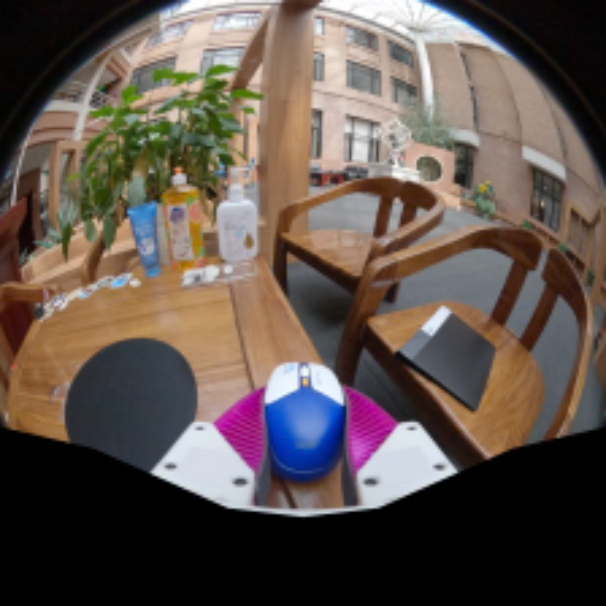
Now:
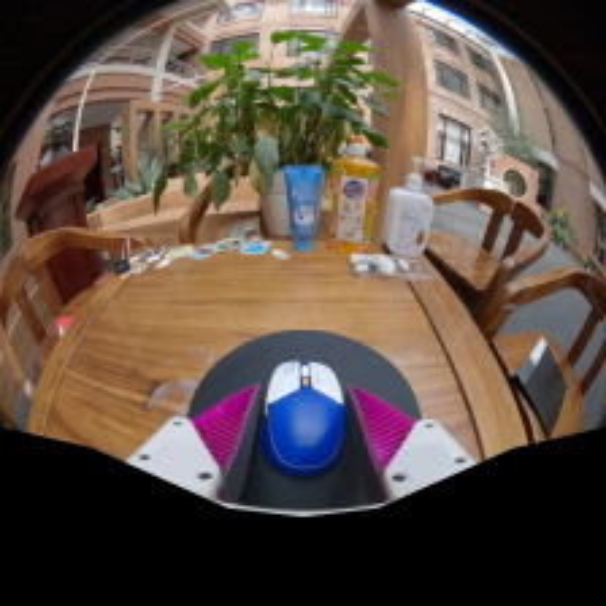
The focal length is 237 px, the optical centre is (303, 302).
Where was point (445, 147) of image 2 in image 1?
[352, 147]
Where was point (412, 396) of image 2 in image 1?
[193, 382]
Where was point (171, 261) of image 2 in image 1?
[68, 302]
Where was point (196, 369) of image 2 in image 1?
[71, 374]
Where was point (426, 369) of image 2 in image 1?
[215, 356]
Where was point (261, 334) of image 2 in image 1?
[105, 346]
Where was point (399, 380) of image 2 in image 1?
[184, 367]
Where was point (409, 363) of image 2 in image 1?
[200, 353]
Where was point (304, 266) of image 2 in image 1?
[147, 289]
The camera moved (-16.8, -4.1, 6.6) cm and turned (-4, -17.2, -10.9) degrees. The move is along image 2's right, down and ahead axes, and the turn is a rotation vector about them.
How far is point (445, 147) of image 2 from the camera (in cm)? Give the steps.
Match in image 1: (352, 147)
Lens distortion: too large to triangulate
Depth ≈ 450.8 cm
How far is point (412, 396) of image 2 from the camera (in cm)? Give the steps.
Match in image 1: (193, 382)
Lens distortion: too large to triangulate
Depth ≈ 20.2 cm
